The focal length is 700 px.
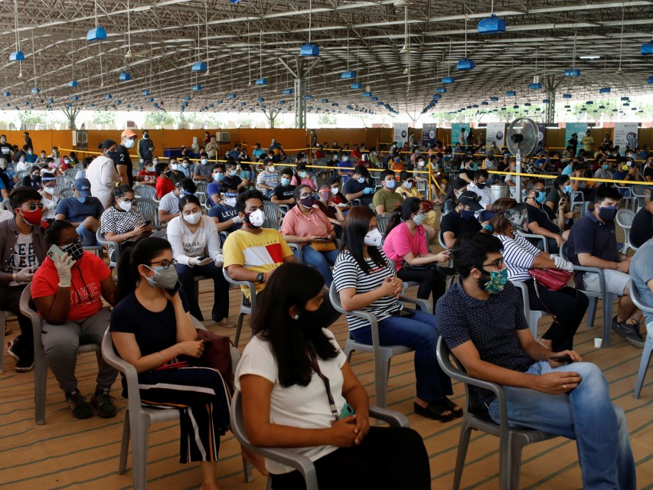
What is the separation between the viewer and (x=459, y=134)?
3054cm

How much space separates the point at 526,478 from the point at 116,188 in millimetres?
4550

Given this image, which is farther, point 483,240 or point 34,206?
point 34,206

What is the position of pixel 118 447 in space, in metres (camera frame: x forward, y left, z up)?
(3.51, 1.05, -1.02)

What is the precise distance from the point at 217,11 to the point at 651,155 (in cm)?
1336

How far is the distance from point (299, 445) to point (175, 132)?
25.4 meters

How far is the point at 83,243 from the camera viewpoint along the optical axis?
6.69 meters

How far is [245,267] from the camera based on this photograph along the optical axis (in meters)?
5.03

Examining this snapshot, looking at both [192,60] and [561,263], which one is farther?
[192,60]

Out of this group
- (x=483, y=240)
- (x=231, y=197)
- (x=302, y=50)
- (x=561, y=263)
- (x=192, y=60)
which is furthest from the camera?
(x=192, y=60)

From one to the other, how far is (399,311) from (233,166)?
791cm

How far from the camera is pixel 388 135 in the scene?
3496cm

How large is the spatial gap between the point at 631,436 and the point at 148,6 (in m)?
17.6

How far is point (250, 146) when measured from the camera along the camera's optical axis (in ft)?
87.1

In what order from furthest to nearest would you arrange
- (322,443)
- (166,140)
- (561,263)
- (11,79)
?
1. (11,79)
2. (166,140)
3. (561,263)
4. (322,443)

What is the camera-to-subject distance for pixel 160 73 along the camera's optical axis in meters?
35.3

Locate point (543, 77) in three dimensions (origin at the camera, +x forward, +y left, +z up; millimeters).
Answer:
(39054, -12032, 9260)

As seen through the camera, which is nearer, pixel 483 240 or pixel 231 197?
pixel 483 240

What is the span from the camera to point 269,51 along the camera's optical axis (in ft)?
85.0

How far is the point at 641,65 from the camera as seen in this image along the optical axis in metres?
33.1

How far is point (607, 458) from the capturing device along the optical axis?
2604 mm

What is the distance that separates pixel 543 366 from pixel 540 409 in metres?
0.30

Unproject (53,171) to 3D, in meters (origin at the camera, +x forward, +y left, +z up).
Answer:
(12.21, 4.79, 1.28)
